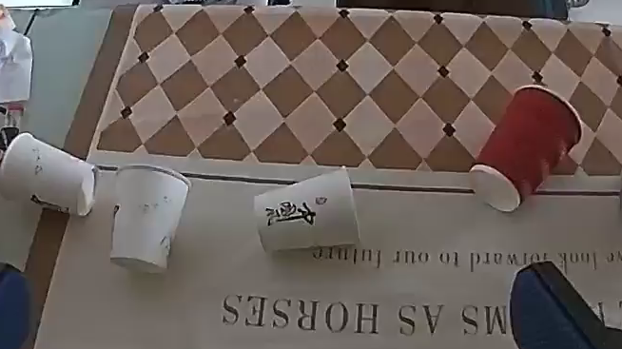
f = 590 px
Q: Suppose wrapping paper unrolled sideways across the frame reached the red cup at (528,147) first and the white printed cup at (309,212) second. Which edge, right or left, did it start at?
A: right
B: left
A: A
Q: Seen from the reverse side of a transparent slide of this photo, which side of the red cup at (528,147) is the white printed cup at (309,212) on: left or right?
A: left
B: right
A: B
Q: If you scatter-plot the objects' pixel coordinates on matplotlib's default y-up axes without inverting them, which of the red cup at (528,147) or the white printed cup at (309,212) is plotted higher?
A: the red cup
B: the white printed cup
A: B
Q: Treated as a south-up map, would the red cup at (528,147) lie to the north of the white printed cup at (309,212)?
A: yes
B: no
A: B
